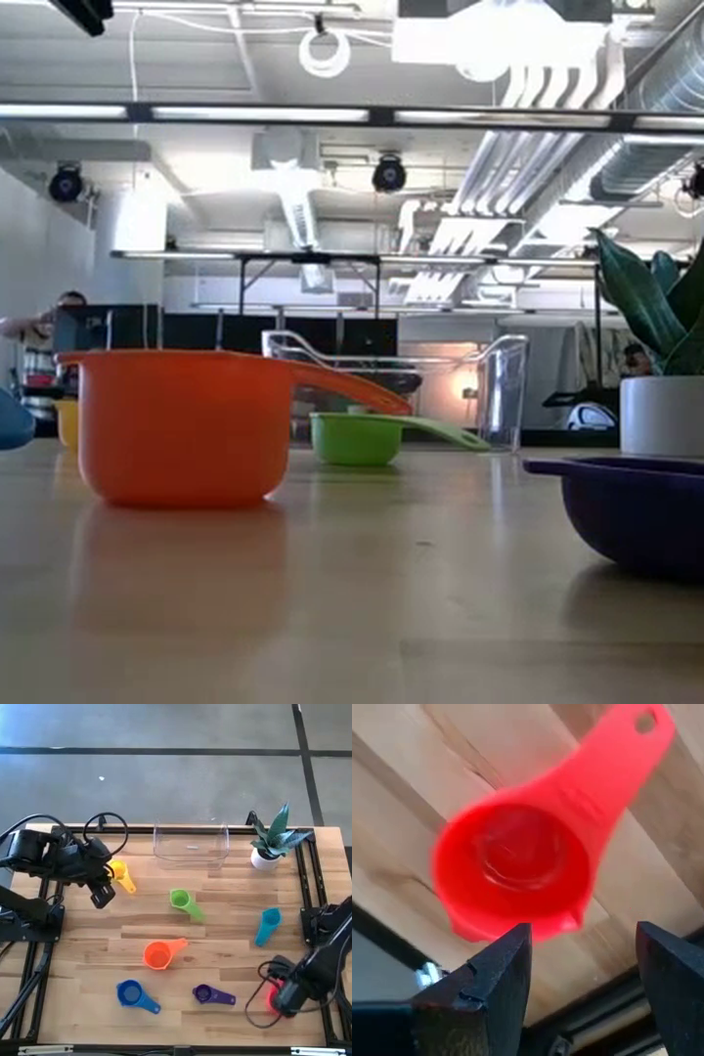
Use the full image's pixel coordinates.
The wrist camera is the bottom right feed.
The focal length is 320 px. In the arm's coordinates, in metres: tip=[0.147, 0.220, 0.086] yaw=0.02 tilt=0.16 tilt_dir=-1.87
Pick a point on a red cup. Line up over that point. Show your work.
Red cup: pixel (522, 864)
Spot straight below the gripper: (585, 867)
Gap right in the image ≈ -0.034 m
Gap up in the image ≈ -0.008 m
Image right, in the arm's axes = (cos(yaw), sin(yaw)) = (cos(0.02), sin(0.02)) = (1.000, 0.020)
Image up, in the arm's axes = (-sin(yaw), cos(yaw)) = (-0.020, 1.000)
Move = gap right * image right + gap up * image up = -0.034 * (1.000, 0.020) + (-0.008) * (-0.020, 1.000) = (-0.034, -0.009) m
Goal = tip + move = (0.147, 0.220) + (-0.034, -0.009) = (0.113, 0.211) m
Length of the move = sqrt((-0.034)^2 + (-0.009)^2) = 0.035 m
Lined up already (within 0.02 m)? 0.035 >= 0.02, so no
